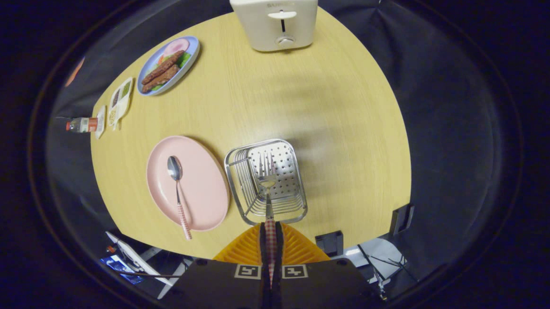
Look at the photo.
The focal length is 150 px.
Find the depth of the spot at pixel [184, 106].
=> ~0.259m
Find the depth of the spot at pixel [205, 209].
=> ~0.261m
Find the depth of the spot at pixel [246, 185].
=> ~0.261m
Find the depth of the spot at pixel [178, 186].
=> ~0.265m
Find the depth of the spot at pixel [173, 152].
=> ~0.258m
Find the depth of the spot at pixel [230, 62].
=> ~0.250m
